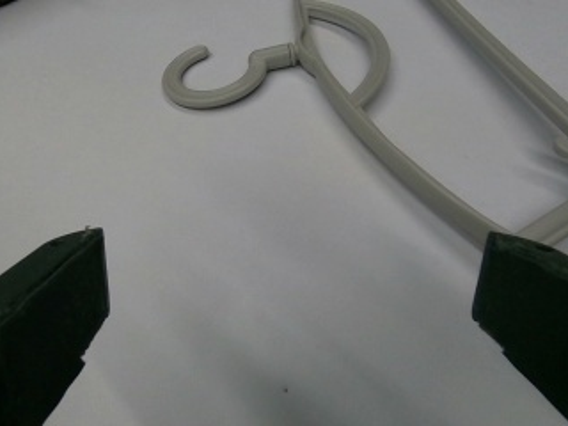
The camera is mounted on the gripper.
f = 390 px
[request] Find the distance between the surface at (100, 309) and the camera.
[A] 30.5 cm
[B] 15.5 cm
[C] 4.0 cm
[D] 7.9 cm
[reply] [D] 7.9 cm
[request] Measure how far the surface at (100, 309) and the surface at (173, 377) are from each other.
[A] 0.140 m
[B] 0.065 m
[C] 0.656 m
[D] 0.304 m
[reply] [B] 0.065 m
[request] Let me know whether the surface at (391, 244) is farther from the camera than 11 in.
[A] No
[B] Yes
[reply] [A] No
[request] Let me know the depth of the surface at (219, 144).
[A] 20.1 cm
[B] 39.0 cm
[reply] [A] 20.1 cm
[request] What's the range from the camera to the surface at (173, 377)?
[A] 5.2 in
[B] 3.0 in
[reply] [A] 5.2 in
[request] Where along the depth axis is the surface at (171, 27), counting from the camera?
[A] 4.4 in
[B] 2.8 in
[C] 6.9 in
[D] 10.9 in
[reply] [D] 10.9 in
